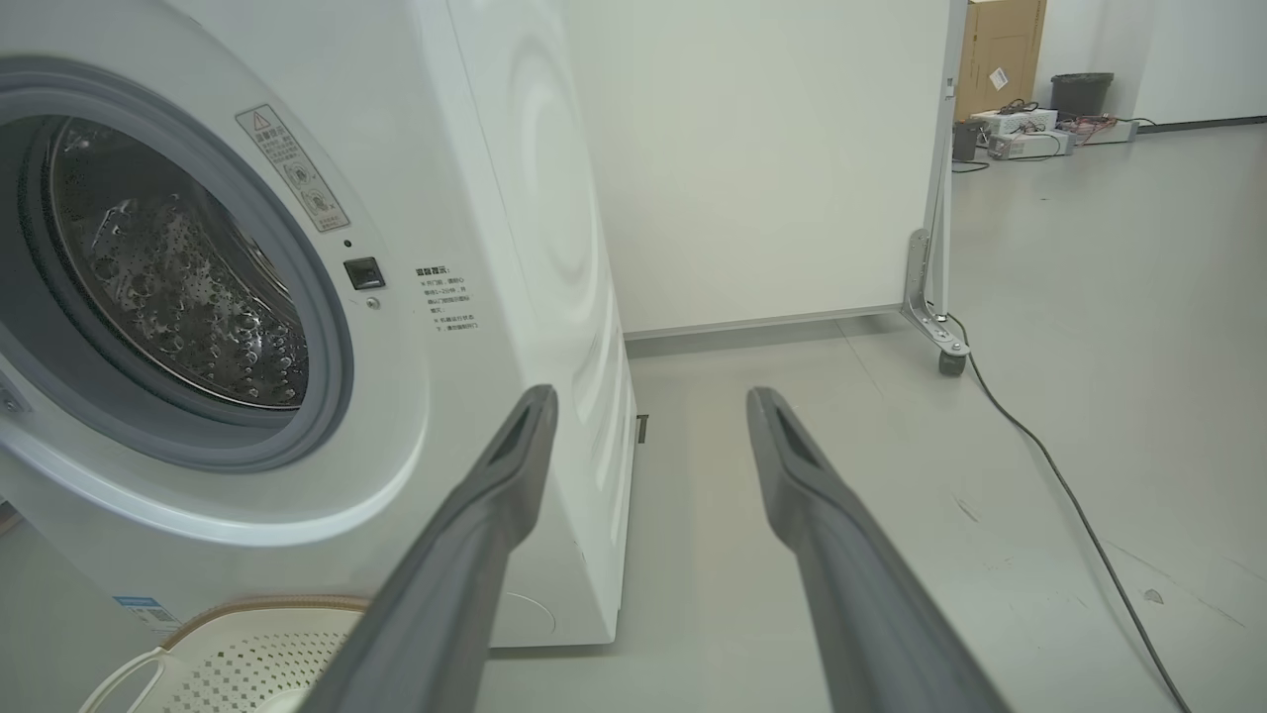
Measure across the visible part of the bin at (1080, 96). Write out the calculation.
Actual size ≈ 29.2 cm
Endpoints: (1051, 98), (1106, 95)
Size in pixels = √((1106 − 1051)² + (98 − 95)²) = 55 px
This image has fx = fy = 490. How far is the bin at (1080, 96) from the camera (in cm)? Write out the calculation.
Distance = focal length × actual size ÷ size in pixels = 490 × 29.2 ÷ 55 = 260.1 cm
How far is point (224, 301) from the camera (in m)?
0.532
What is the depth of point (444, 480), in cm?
41.0
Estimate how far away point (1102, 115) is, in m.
2.455
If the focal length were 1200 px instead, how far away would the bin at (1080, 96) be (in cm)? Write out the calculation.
Distance = focal length × actual size ÷ size in pixels = 1200 × 29.2 ÷ 55 = 637.1 cm
